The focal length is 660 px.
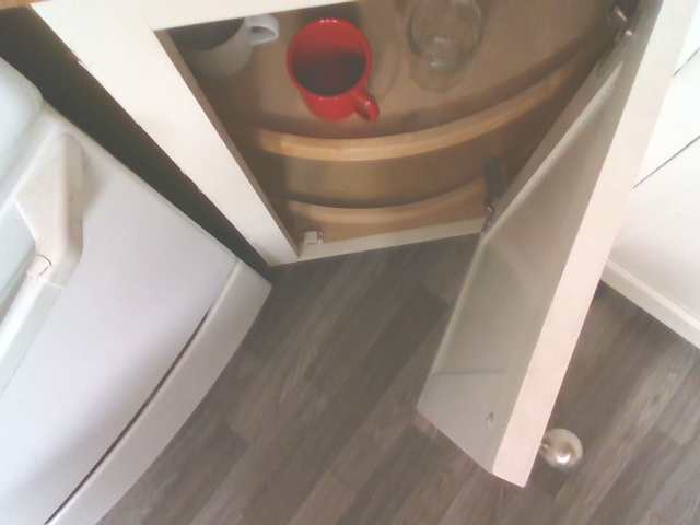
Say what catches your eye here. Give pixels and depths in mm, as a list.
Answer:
- white cup (224, 47): 710 mm

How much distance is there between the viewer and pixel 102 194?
519 mm

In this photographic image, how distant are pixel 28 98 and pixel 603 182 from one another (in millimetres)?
356

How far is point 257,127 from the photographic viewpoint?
747 mm

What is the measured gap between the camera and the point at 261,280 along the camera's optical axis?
39.58 inches

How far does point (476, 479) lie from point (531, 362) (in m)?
0.818

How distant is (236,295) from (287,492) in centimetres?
39.5

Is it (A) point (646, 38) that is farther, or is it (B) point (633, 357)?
(B) point (633, 357)

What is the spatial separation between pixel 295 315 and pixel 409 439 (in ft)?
0.939

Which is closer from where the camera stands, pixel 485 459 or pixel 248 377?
pixel 485 459

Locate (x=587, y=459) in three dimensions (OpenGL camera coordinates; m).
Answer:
(0.386, -0.332, -1.094)

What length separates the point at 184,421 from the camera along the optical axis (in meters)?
1.036

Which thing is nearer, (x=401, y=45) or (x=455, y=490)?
(x=401, y=45)

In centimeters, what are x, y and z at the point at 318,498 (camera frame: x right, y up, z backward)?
(-5.4, -40.2, -111.1)

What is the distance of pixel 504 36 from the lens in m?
0.764

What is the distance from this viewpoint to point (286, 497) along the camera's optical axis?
1.114 m

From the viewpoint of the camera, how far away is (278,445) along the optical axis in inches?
44.44

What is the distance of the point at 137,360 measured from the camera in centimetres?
74.8
